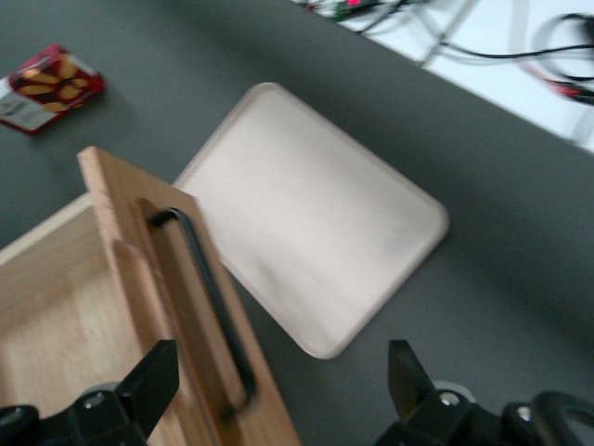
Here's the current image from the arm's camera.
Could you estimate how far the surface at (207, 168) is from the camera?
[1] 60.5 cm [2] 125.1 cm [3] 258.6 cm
1
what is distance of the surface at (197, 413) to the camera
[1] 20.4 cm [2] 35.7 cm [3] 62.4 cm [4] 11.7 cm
1
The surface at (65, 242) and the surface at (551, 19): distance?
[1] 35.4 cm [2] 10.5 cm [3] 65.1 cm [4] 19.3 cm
3
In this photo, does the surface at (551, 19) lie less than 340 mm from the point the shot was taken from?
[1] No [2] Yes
1
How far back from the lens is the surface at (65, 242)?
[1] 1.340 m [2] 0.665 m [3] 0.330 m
3
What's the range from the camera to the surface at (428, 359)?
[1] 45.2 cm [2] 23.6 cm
1
